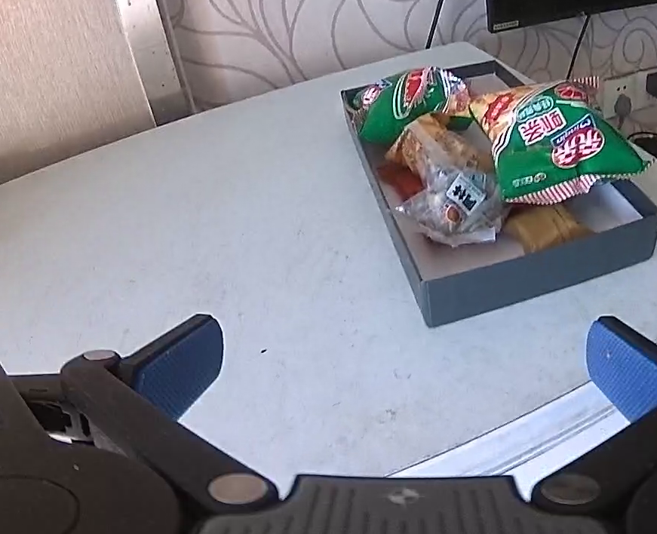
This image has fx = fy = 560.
the spot at (213,458) depth from viewpoint:
0.071 m.
nearest pick (the spot at (531,218), the spot at (585,381)):
The spot at (585,381).
the spot at (403,189) distance from the spot at (139,421):
0.398 m.
distance to the spot at (551,382) minus distance to the spot at (139,421):
0.225 m.
the spot at (403,189) compared to the spot at (449,191), nearer:
The spot at (449,191).
